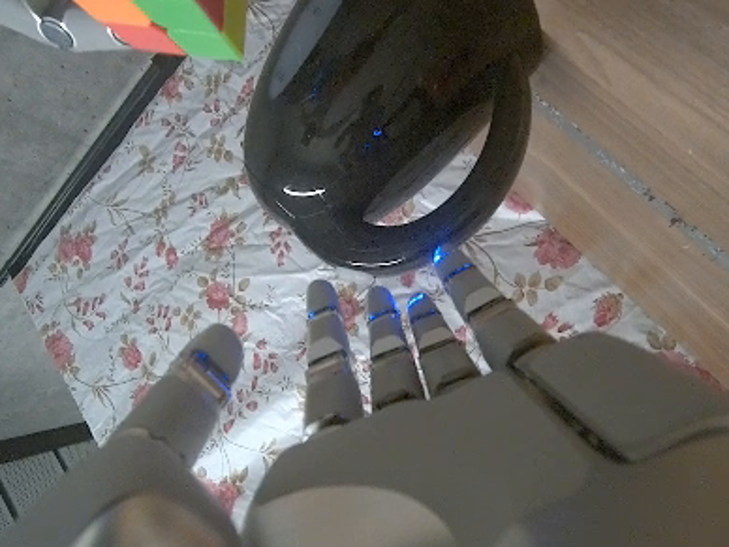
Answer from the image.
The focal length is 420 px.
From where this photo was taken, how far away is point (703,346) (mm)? about 441 millimeters
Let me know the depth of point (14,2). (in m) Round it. about 0.20 meters
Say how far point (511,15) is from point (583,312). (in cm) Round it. about 39 centimeters
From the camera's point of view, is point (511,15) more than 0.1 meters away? yes
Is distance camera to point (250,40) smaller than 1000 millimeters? yes
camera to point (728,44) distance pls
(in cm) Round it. about 18 centimeters
